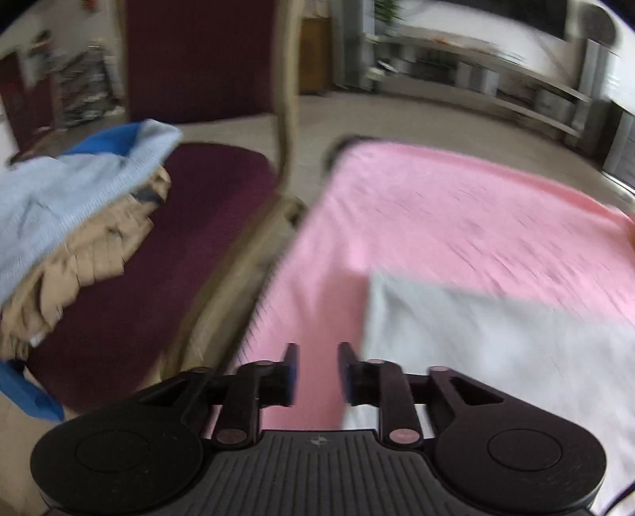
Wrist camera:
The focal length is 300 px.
Work out how far the surface at (387, 283) is from the camera's viewpoint. Answer in mm. Answer in JSON. Answer: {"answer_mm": 227}
Let me know the depth of the surface at (478, 153). Answer in mm. Answer in JSON. Answer: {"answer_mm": 1035}
For this image, is the camera closer to the surface at (275, 185) or not, when compared with the surface at (150, 306)? Answer in JSON. Answer: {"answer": false}
